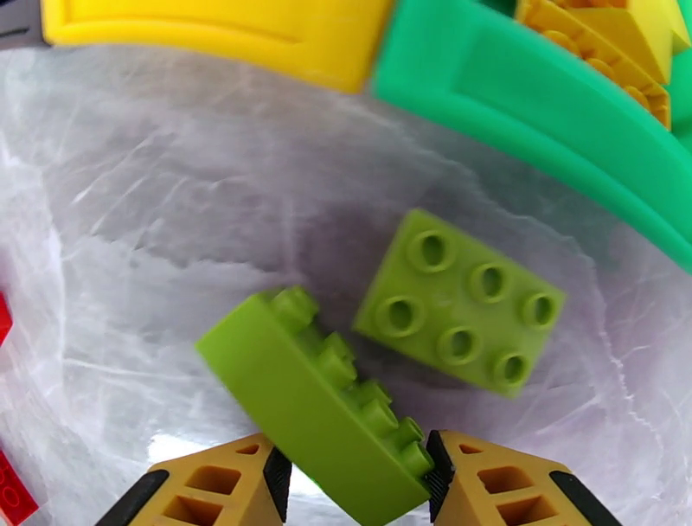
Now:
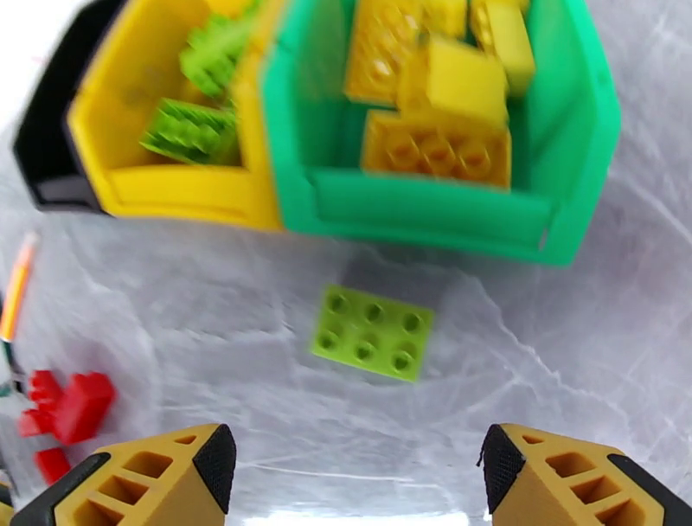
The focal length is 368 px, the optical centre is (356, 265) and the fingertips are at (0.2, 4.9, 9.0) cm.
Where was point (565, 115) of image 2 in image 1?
out of view
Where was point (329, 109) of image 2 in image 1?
out of view
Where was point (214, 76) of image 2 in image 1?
out of view
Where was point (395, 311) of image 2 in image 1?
[526, 288]
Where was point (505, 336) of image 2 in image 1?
[600, 343]
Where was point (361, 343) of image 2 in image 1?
[460, 330]
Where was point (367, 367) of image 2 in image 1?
[453, 369]
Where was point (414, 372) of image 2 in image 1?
[520, 384]
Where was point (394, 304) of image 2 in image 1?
[524, 276]
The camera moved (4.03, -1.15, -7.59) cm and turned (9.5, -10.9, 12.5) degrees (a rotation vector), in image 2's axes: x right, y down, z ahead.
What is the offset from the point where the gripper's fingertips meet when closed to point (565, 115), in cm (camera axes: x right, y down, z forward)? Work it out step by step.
Match in image 1: out of view, so can't triangulate
Depth by eye ≈ 11.4 cm
Right of the camera ≈ 8.1 cm
Down from the camera ≈ -5.8 cm
Offset = (right, down, depth) − fingertips = (8.1, -5.8, 11.4) − (0.2, 4.9, 9.0) = (7.9, -10.7, 2.4) cm
Would the fingertips close on that exact spot? no
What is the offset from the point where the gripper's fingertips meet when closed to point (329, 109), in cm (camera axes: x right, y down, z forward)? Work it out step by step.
Match in image 1: out of view, so can't triangulate
Depth by eye ≈ 15.1 cm
Right of the camera ≈ -1.2 cm
Down from the camera ≈ -6.9 cm
Offset = (right, down, depth) − fingertips = (-1.2, -6.9, 15.1) − (0.2, 4.9, 9.0) = (-1.4, -11.8, 6.1) cm
Would the fingertips close on that exact spot? no
